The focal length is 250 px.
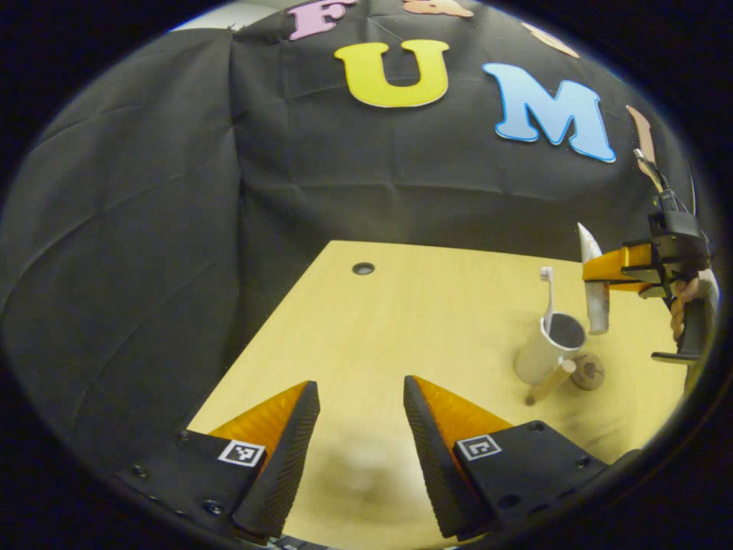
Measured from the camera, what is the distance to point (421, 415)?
0.321 feet

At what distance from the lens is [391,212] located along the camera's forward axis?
0.736 m

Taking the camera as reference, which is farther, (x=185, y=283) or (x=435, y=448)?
(x=185, y=283)

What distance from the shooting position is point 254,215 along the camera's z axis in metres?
0.919

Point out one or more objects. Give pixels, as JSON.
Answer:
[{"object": "toothbrush", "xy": [549, 276]}, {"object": "round wooden coaster", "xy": [589, 371]}, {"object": "toothpaste", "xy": [594, 286]}, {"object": "yellow wooden table", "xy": [395, 321]}, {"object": "white cup", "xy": [547, 347]}, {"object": "short wooden stick", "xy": [552, 382]}]

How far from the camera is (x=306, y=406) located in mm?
107

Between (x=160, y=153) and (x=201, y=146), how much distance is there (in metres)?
0.176

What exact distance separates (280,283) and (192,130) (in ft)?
2.797

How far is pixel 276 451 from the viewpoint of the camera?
2.52 inches

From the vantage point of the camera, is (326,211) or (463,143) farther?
(326,211)

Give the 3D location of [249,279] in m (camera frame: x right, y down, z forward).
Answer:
(-0.539, 0.021, 1.036)

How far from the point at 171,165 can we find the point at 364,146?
0.663m

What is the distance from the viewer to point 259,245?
3.289 ft

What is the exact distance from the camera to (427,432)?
8.2cm

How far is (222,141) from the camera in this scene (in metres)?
0.707

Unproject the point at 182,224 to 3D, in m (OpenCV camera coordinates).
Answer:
(-0.642, -0.206, 0.667)

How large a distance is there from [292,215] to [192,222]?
0.384 meters
